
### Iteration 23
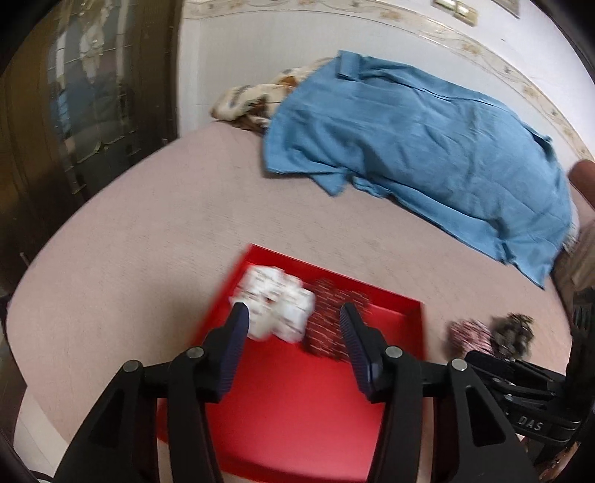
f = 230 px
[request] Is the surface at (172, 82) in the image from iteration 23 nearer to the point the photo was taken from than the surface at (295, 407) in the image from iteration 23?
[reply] no

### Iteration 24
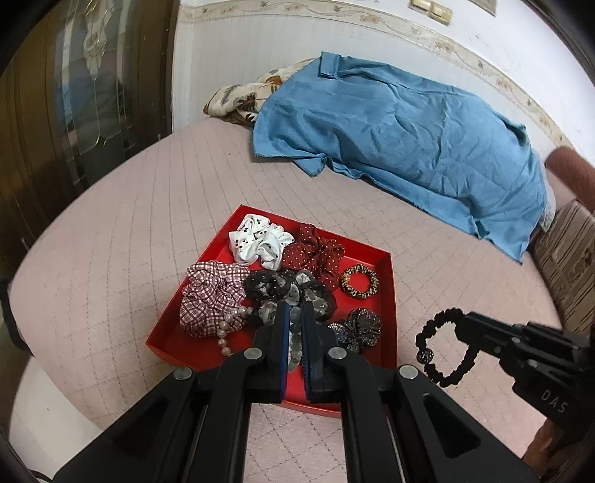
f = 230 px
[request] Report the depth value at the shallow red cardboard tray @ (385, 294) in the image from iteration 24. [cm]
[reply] around 28.4 cm
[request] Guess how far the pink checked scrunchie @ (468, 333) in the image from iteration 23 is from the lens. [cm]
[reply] around 23.2 cm
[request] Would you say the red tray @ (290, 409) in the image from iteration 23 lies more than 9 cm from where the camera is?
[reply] yes
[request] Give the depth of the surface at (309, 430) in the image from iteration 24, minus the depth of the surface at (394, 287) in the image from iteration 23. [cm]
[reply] -14.6 cm
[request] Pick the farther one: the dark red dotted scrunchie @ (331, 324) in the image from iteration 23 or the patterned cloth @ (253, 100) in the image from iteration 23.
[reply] the patterned cloth
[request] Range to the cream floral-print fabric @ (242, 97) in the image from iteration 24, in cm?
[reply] around 59.2 cm
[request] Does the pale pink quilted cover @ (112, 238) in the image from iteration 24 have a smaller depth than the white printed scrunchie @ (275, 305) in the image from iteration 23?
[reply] no
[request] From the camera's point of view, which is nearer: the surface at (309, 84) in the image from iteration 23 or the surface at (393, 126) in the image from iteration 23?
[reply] the surface at (393, 126) in the image from iteration 23
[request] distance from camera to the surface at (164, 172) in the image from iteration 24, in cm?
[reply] around 42.9 cm
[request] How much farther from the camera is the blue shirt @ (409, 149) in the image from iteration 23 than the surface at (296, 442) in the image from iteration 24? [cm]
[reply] 27.3 cm
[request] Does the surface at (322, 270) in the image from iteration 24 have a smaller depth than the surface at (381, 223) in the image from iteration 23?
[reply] yes
